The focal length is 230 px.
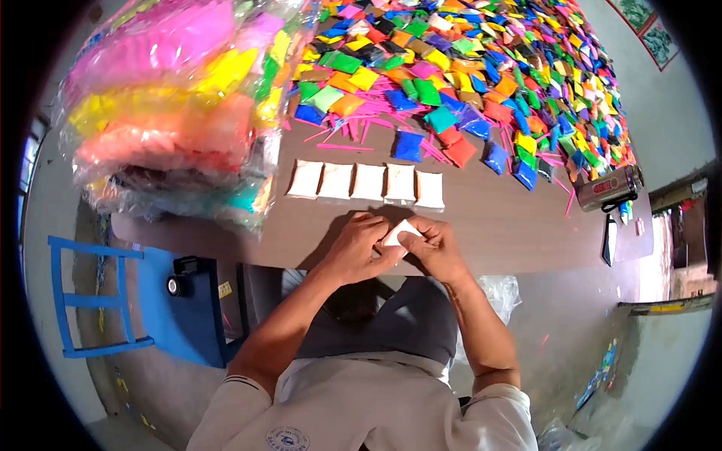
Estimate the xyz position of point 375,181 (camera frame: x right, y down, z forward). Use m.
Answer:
(0.006, -0.072, 0.401)

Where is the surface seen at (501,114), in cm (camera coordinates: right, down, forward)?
(30.9, -25.7, 44.4)

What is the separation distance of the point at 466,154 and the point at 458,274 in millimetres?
244

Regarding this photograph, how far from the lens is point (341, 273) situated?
317 millimetres

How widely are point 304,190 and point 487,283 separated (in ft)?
2.382

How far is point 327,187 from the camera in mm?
391

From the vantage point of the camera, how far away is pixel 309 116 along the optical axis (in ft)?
1.364

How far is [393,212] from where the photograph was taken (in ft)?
1.307

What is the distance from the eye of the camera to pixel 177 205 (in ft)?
0.876

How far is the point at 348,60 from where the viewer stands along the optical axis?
1.405ft

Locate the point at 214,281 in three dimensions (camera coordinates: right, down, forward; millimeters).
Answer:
(-475, 180, 560)

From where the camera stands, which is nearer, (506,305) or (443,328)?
(443,328)

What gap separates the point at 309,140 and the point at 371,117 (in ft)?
0.431

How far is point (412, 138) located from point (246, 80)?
1.037ft

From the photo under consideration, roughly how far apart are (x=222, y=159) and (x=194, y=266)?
20.67 inches

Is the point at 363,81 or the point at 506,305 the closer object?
the point at 363,81

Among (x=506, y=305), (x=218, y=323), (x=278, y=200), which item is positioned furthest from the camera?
(x=506, y=305)

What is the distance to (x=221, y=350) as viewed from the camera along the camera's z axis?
1.615 feet

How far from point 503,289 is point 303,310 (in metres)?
0.764

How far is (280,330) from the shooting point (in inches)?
11.22

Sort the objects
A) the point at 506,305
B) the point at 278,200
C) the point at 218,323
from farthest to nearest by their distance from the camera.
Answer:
the point at 506,305, the point at 218,323, the point at 278,200

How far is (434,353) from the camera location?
1.393 ft
